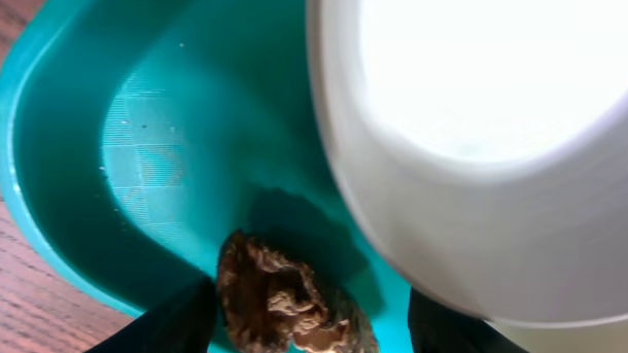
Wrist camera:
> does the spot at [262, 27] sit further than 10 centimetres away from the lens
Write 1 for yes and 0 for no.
0
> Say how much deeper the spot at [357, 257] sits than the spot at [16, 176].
4.6 centimetres
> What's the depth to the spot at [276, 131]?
9.1 centimetres
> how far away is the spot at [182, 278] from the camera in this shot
10.4 centimetres
